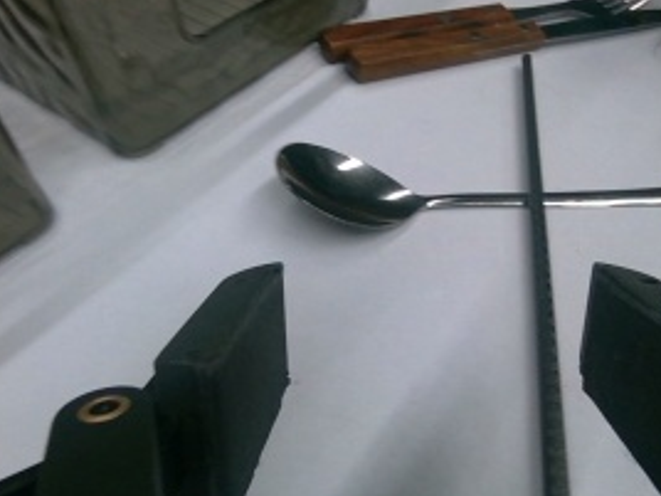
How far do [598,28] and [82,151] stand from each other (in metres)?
0.245

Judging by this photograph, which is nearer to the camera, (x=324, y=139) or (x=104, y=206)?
(x=104, y=206)

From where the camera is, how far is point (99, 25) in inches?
6.64

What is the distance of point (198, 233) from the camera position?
0.608ft

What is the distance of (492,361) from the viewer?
0.154 metres

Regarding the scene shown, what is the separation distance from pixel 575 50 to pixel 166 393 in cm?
26.2

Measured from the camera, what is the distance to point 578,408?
0.145 metres

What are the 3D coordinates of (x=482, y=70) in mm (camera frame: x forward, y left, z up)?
(244, -71, 82)

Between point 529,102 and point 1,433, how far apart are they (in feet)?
0.710

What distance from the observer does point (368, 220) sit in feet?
0.581

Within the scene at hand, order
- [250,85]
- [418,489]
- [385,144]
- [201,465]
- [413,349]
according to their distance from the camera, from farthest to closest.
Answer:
[250,85] → [385,144] → [413,349] → [418,489] → [201,465]

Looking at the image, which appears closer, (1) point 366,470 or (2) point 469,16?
(1) point 366,470

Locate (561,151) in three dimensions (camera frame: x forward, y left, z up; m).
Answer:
(0.211, -0.094, 0.039)

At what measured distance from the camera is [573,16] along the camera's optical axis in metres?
0.271

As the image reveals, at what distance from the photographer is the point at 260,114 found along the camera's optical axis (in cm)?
22.3

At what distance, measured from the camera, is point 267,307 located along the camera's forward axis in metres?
0.089

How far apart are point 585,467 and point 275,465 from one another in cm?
8.2

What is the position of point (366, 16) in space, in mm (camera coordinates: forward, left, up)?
(272, -19, 116)

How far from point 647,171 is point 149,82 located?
0.191 metres

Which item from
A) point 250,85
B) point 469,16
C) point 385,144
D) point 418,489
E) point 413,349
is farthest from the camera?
point 469,16

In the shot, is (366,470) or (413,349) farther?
(413,349)

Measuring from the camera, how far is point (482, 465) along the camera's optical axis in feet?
0.446

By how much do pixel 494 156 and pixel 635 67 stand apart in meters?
0.105
